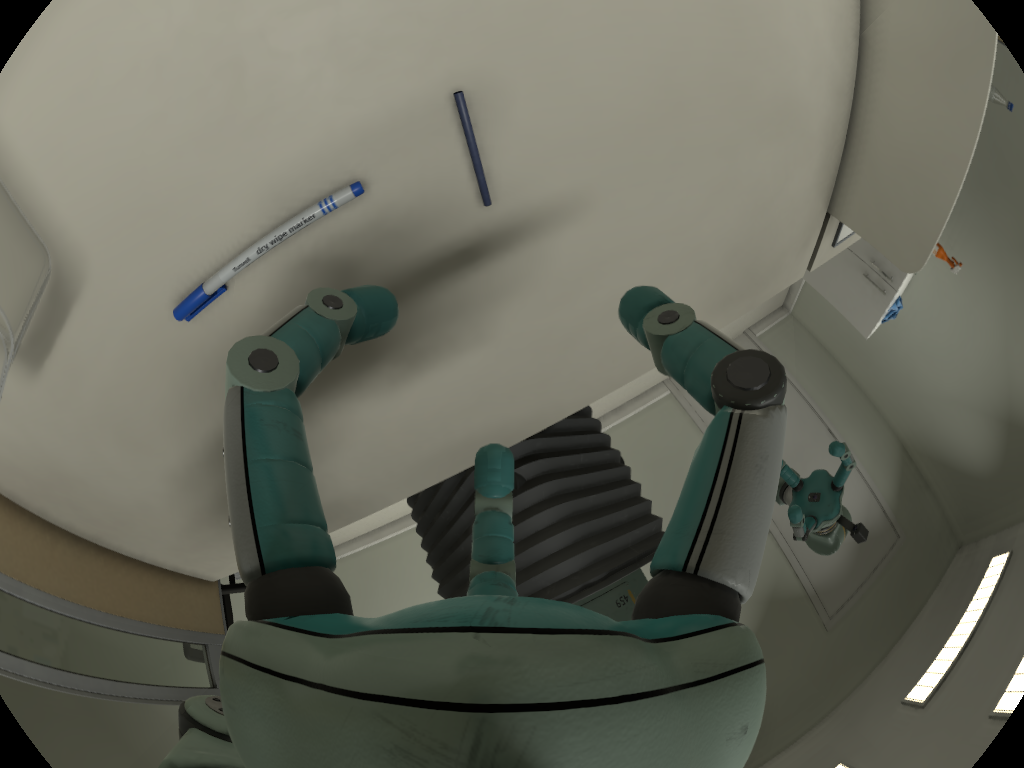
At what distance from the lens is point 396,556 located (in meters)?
2.135

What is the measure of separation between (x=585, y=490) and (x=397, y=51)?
54.4 cm

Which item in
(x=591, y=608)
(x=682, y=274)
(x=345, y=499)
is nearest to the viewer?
(x=682, y=274)

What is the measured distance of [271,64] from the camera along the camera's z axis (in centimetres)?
9.3

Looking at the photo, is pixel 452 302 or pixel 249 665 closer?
pixel 249 665

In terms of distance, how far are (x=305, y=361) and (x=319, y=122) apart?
0.142 meters

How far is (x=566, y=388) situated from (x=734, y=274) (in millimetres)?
258

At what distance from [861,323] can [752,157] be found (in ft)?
6.838

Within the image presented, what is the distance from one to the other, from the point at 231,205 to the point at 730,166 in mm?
379

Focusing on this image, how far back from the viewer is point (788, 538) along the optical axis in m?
1.571

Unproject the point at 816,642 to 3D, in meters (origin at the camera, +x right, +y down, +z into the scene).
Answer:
(1.767, 1.500, 1.163)

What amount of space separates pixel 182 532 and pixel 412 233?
0.476 meters

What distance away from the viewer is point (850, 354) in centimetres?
185.2

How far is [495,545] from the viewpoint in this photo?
13.4cm

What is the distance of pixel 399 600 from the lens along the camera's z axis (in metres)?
1.963

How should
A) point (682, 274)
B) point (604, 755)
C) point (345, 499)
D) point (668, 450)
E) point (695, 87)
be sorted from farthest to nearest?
point (668, 450)
point (345, 499)
point (682, 274)
point (695, 87)
point (604, 755)

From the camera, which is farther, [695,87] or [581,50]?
[695,87]

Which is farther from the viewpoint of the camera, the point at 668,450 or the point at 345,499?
the point at 668,450

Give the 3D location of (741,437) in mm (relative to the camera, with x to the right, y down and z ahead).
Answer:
(43, 10, 57)

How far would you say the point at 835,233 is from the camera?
41.6 centimetres

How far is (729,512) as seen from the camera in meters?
0.049

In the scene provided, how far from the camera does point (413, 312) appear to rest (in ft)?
0.803

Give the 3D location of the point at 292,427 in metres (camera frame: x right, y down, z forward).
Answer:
(-0.043, 0.008, 0.061)
